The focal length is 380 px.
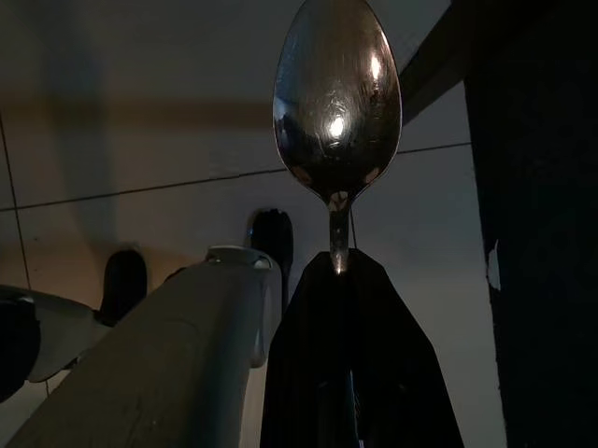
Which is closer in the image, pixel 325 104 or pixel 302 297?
pixel 302 297

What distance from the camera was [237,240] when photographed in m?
0.647

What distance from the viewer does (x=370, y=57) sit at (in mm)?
100

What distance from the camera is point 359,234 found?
25.14 inches

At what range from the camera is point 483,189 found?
0.629 m

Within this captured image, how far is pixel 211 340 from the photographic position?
0.163m

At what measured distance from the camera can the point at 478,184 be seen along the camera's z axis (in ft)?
2.063

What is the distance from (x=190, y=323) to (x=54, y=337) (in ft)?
1.030

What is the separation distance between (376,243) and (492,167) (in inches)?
8.96

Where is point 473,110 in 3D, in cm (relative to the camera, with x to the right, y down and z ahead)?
(28.2, -18.1, 62.4)

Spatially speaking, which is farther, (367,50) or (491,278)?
(491,278)

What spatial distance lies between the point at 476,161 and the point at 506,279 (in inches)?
7.95

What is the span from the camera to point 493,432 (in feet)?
2.102

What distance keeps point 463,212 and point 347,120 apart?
0.587 m

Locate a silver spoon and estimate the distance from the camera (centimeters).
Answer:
(336,104), 10.4 centimeters

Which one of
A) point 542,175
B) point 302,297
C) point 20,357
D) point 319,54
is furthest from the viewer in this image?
point 542,175

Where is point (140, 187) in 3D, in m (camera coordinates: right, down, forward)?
(-0.273, -0.057, 0.643)

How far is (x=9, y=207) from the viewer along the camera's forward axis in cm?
65.7
